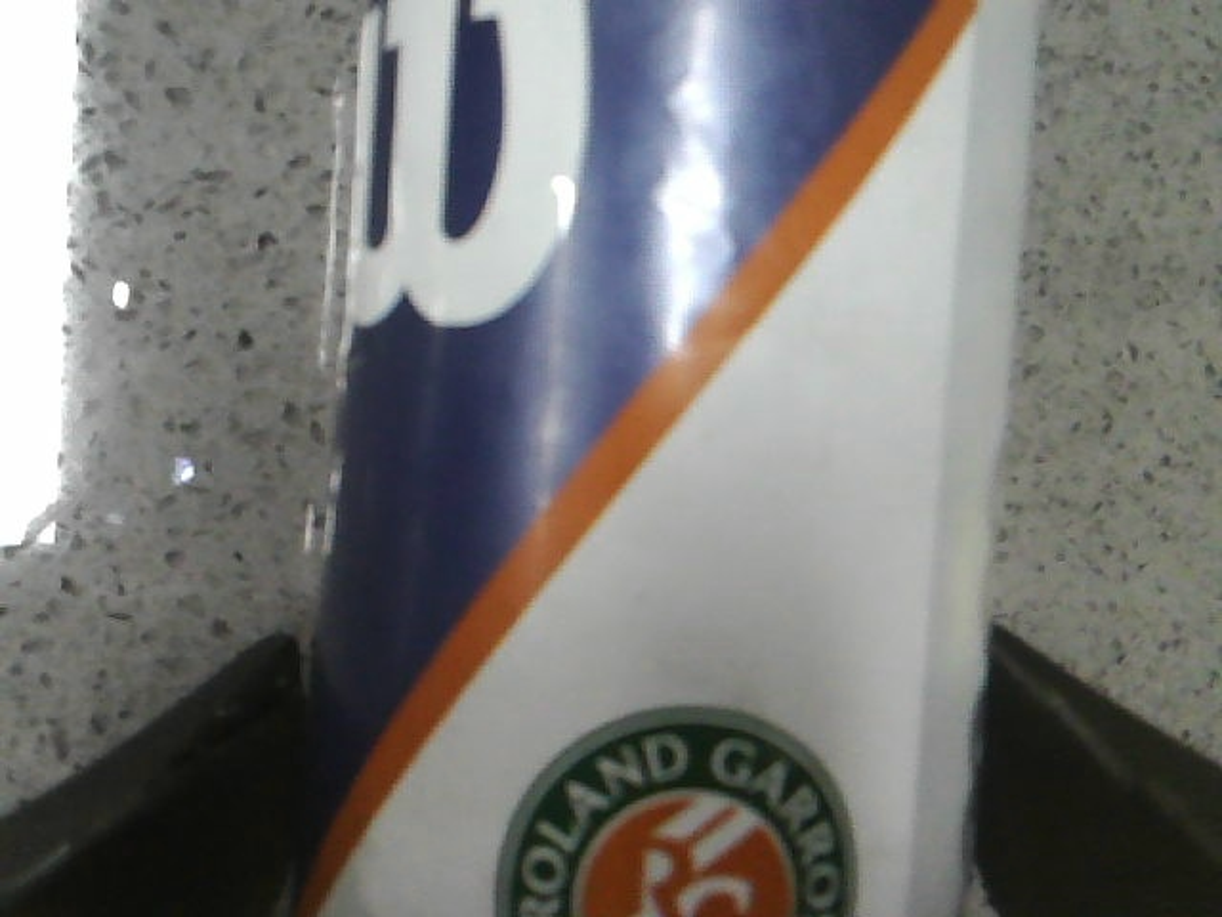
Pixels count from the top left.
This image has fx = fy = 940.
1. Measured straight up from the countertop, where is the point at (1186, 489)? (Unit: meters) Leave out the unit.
0.000
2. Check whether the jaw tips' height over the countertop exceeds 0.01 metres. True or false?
True
